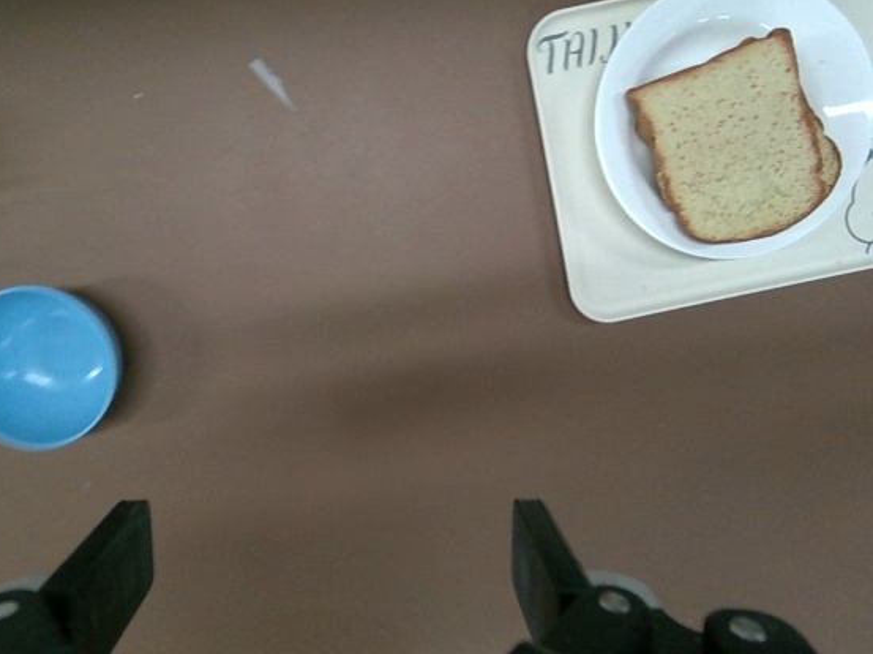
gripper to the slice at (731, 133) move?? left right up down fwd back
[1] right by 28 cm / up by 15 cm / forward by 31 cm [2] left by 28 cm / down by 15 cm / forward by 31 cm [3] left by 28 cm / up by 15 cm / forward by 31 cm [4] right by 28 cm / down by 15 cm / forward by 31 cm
[1]
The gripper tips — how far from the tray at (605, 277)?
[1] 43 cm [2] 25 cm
[1]
